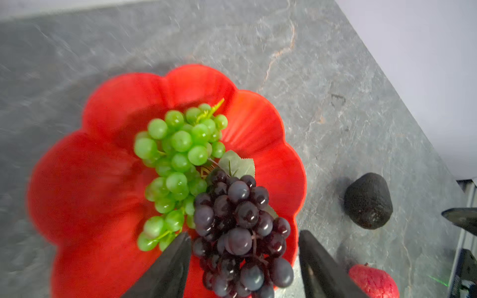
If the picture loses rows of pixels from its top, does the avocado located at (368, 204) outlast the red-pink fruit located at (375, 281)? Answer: no
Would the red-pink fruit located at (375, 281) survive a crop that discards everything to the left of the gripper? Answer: yes
